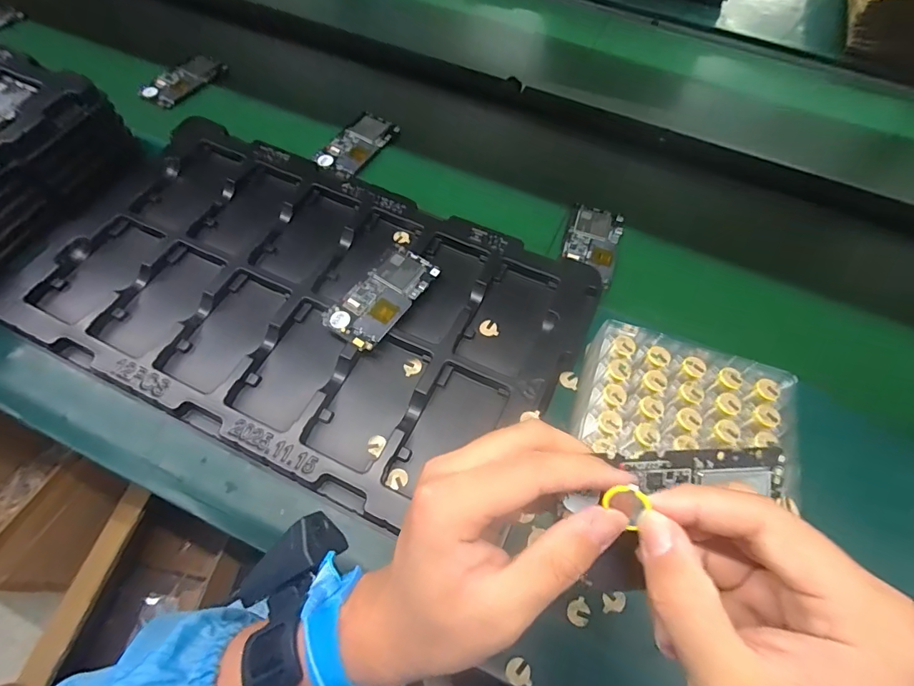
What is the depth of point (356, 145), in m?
0.630
